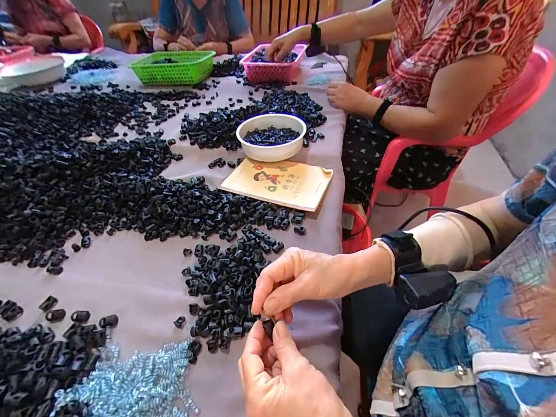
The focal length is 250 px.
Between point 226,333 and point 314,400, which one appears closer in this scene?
point 314,400

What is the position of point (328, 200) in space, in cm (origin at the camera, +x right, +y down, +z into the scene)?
(10.0, -1.7, 48.9)

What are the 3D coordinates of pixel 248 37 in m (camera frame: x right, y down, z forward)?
(-0.174, -1.003, 1.446)

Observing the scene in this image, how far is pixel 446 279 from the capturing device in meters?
0.274

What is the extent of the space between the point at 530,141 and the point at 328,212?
1.638 m

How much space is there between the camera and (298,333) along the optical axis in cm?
31.2

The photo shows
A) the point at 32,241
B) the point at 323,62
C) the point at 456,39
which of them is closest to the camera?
the point at 32,241

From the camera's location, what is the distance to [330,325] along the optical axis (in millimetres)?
322

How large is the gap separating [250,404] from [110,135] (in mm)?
757

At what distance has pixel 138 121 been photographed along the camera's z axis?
746 mm

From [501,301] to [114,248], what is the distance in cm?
53.1

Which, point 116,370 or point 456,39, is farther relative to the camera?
point 456,39

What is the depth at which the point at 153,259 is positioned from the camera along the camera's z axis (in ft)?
1.377

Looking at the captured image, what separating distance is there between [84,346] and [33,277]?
0.603 ft

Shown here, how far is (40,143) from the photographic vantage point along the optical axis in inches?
24.38

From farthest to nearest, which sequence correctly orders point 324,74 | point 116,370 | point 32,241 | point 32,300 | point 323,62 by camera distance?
point 323,62
point 324,74
point 32,241
point 32,300
point 116,370

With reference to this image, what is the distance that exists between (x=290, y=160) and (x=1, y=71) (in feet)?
4.336

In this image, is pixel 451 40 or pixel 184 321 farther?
pixel 451 40

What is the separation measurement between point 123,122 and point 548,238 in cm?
92.5

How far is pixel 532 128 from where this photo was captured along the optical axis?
1343mm

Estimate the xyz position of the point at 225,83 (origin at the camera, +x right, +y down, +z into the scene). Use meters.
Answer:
(-0.205, -0.489, 0.963)

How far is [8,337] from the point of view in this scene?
32.1cm

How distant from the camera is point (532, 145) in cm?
137.8
